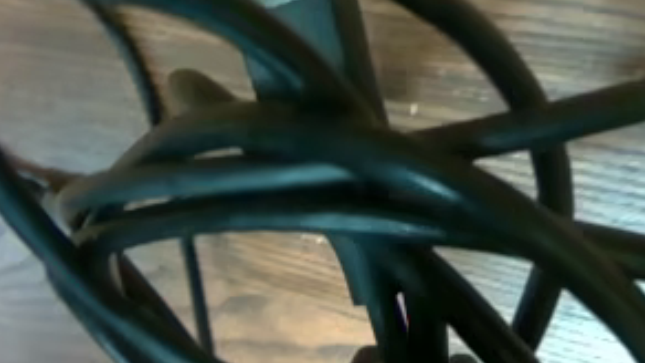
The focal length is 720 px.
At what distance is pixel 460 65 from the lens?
0.631ft

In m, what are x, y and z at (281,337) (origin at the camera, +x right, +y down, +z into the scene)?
(-0.014, 0.056, 0.273)

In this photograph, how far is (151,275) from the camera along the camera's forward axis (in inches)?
11.74

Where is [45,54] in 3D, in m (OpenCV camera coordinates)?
(-0.102, -0.048, 0.282)

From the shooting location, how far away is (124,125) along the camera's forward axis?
0.273m

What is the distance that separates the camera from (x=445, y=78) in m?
0.197

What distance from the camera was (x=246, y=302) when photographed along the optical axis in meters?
0.276

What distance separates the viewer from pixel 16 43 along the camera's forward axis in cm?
28.9

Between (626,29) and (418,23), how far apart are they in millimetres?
56

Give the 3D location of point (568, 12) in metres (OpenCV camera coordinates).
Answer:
(0.062, -0.042, 0.171)

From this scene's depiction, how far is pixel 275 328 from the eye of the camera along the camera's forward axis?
0.894 feet

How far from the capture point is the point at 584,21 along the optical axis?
170 mm

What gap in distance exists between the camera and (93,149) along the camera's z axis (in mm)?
287
